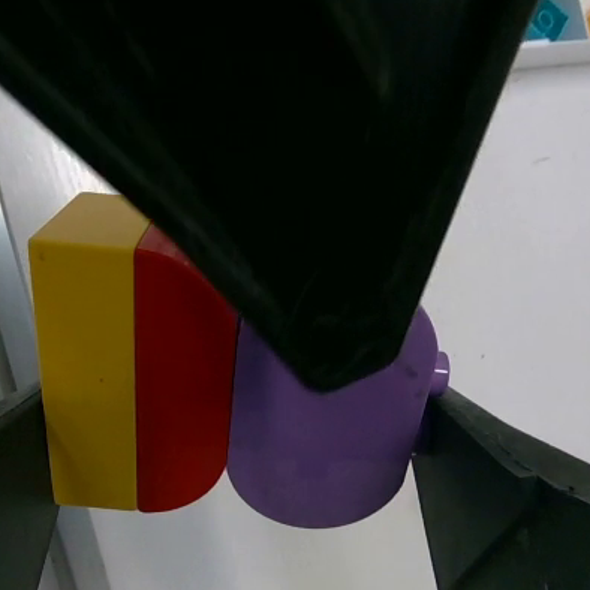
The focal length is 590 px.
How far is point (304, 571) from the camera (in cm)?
36.1
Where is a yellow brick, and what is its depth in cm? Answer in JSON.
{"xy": [81, 253], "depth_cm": 10.3}
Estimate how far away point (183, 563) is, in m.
0.340
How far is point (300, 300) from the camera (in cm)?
6.6
